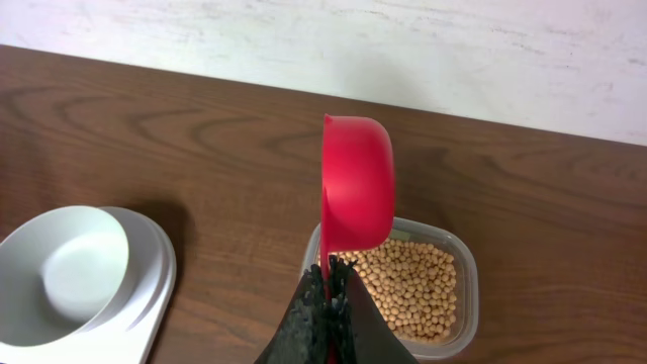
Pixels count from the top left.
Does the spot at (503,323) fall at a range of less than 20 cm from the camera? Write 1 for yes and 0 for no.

0

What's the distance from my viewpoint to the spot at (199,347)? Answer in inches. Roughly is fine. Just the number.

13

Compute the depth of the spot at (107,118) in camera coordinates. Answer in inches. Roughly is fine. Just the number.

18

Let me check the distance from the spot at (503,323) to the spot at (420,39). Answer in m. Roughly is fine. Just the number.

0.34

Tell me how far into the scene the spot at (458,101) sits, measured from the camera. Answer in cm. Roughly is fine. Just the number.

48

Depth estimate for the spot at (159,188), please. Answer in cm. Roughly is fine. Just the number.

41

